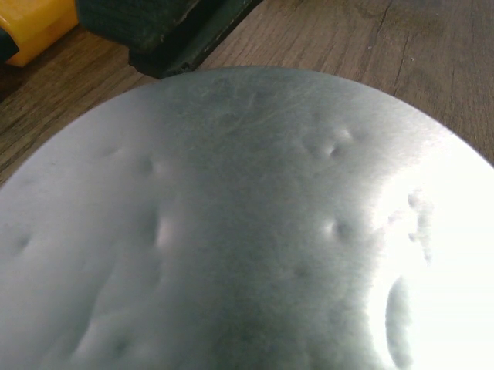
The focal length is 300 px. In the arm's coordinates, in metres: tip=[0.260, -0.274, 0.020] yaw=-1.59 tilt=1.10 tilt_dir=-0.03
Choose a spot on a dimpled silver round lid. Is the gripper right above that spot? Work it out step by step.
Dimpled silver round lid: at (270, 219)
Where the gripper would land: (252, 297)
Offset right in the picture ≈ 0.001 m
Offset up in the picture ≈ -0.008 m, ignoring height (the point only appears above the landing spot because of the viewpoint)
Picture right, in the arm's axes = (cos(yaw), sin(yaw)) = (cos(-1.59), sin(-1.59)) = (-0.019, -1.000)
Picture up, in the arm's axes = (-sin(yaw), cos(yaw)) = (1.000, -0.019)
Move = offset right × picture right + offset up × picture up = 0.001 × (-0.019, -1.000) + (-0.008) × (1.000, -0.019) = (-0.008, -0.001) m
New position = tip + move = (0.260, -0.274) + (-0.008, -0.001) = (0.252, -0.275) m
Length of the move = √((-0.008)² + (-0.001)²) = 0.008 m
Lined up (within 0.02 m)? 0.008 < 0.02, so yes
